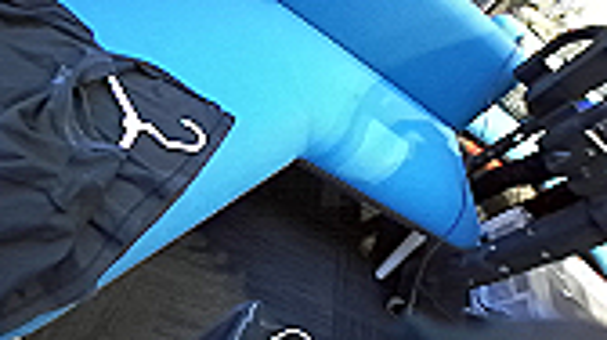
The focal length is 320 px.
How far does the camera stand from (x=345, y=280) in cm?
127.0

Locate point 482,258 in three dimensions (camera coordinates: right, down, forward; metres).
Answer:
(0.559, 0.243, 0.984)

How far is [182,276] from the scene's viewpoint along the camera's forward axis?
934mm

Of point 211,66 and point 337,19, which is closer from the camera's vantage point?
point 211,66

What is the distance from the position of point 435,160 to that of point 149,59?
818 mm

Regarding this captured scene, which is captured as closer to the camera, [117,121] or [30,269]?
[30,269]

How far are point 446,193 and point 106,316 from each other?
99.1cm

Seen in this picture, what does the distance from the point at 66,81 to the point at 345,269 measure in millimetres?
1113

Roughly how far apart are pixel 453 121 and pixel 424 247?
48.0 cm

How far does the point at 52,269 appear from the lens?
1.232 feet

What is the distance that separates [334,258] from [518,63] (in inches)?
36.53

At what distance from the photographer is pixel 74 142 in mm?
409

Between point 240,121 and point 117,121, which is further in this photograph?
point 240,121

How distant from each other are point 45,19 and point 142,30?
0.159 meters

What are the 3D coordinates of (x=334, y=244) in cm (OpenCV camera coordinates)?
(14.5, 27.0, 134.4)

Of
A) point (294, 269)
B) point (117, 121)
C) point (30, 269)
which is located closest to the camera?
point (30, 269)

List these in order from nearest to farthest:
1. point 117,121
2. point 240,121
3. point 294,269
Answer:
point 117,121 < point 240,121 < point 294,269

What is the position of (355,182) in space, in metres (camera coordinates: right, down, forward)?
(0.158, 0.010, 0.904)

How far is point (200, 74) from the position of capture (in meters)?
0.636

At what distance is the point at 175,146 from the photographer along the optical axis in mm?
534

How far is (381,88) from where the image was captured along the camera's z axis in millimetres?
1031

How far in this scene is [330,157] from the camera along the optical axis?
2.760 feet

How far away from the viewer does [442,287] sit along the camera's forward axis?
3.583 feet
